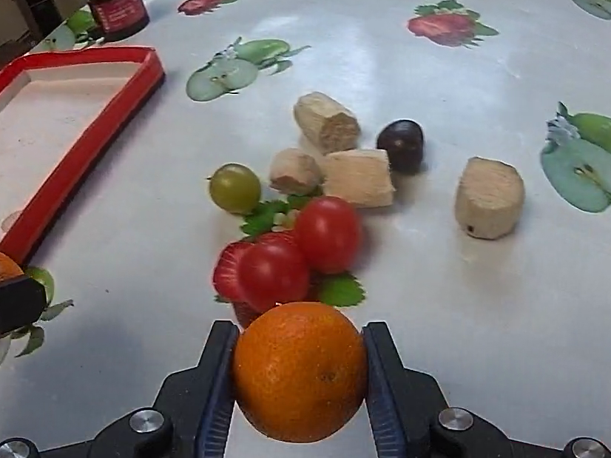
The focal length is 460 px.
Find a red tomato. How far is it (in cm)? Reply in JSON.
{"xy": [328, 230], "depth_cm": 19.8}
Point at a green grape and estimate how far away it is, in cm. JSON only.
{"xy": [233, 186], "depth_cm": 23.3}
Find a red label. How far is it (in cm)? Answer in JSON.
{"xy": [114, 13], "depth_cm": 41.9}
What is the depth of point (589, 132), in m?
0.24
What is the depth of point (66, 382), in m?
0.20
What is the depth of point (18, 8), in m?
1.66
